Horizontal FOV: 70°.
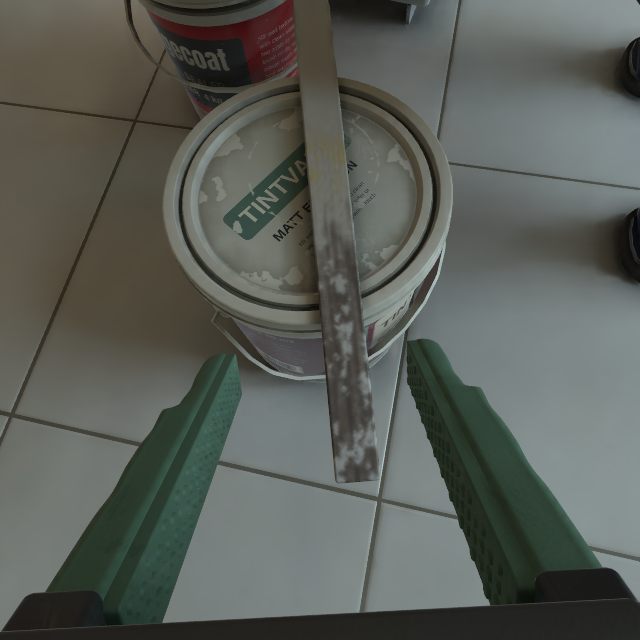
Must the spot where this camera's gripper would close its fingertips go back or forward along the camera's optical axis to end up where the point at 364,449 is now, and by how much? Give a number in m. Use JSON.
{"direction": "forward", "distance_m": 0.073}

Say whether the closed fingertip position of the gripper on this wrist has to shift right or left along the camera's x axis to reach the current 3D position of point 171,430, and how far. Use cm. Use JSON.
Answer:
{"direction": "left", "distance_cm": 3.9}

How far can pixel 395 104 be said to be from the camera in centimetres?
32.2

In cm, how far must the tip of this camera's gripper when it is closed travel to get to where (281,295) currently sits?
12.2

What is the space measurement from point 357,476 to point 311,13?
33.3cm

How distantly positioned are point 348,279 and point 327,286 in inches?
0.52

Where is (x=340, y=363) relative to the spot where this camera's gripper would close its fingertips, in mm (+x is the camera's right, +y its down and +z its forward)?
(11, 7, 89)

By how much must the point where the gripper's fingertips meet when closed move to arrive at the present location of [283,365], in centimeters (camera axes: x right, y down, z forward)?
(-3.6, 2.6, 26.7)

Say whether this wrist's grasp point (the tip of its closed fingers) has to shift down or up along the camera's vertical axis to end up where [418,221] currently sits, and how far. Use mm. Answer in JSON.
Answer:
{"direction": "up", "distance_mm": 80}

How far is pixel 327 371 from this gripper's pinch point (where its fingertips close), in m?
0.089

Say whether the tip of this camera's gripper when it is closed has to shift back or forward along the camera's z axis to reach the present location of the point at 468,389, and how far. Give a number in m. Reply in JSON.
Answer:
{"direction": "back", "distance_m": 0.042}

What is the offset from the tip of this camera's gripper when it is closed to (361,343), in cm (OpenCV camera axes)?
(2.3, -0.4, 9.2)

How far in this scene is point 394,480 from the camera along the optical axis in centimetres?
44.8

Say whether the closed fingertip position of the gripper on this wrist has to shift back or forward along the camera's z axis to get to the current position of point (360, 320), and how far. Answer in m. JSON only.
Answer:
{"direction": "forward", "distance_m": 0.097}

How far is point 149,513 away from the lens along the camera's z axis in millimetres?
91

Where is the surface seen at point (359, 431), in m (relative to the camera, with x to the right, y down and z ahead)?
(0.021, 0.059, 0.244)

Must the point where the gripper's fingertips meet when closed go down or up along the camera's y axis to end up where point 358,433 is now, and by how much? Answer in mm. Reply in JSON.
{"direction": "down", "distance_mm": 43}

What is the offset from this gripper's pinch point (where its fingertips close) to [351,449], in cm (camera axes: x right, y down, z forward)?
(1.6, 5.1, 7.4)

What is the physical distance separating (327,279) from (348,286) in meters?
0.013

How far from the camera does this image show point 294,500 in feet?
1.469
